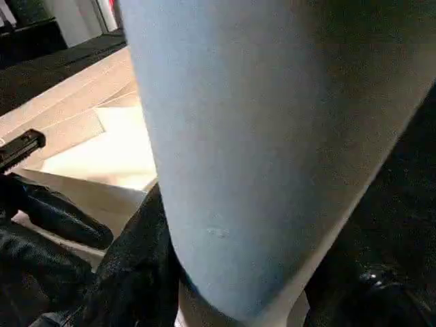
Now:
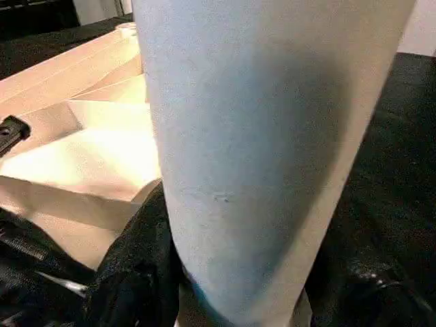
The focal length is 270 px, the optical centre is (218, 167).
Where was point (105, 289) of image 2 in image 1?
on the gripper
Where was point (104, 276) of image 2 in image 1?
on the gripper
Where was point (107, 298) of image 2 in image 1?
on the gripper
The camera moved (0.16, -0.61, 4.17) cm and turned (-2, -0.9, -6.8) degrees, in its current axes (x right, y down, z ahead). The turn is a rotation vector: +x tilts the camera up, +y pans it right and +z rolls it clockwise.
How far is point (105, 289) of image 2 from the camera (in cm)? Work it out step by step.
In image 1: it moves with the camera, so can't triangulate
Depth by eye ≈ 6.0 cm
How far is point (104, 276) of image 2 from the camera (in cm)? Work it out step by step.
In image 1: it moves with the camera, so can't triangulate
Depth by eye ≈ 6.2 cm
